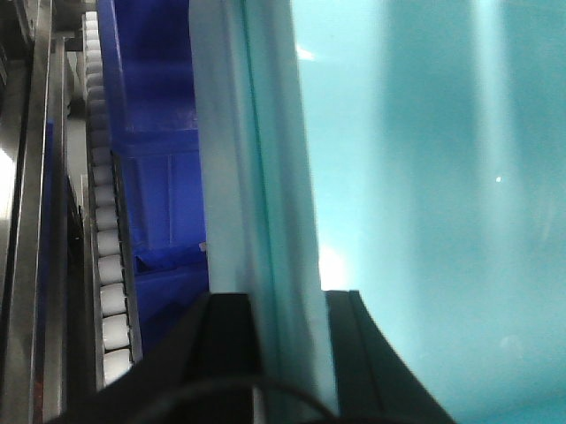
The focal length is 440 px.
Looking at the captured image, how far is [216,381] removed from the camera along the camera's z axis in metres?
0.08

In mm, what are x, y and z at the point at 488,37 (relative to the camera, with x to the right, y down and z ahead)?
(109, -79, 223)

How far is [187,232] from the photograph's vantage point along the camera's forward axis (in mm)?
588

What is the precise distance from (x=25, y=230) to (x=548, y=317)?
44.0 centimetres

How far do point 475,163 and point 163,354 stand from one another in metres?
0.19

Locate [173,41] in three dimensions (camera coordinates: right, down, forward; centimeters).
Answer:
(-16.4, -25.3, 73.0)

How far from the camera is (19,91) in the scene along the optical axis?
541 mm

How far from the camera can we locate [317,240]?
91 mm

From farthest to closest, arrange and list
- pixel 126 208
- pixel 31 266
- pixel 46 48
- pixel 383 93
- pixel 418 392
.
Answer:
pixel 46 48, pixel 126 208, pixel 31 266, pixel 383 93, pixel 418 392

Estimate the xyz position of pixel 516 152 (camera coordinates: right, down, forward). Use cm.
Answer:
(12.8, -2.1, 23.1)

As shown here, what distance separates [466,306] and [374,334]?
14.8 cm

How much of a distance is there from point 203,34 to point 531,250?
0.19 meters

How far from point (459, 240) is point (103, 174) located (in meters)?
0.45

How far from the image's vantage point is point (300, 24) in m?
0.20

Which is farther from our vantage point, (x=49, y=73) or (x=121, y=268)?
(x=49, y=73)

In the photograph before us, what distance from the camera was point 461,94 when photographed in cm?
22.1

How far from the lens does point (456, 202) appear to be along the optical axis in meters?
0.22

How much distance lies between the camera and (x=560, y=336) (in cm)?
22.6

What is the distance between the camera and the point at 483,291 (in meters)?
0.22

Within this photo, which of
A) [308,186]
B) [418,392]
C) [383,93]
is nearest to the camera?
[418,392]

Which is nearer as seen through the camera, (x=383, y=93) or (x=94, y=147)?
(x=383, y=93)

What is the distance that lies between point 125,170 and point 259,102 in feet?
1.30

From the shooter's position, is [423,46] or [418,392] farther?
[423,46]
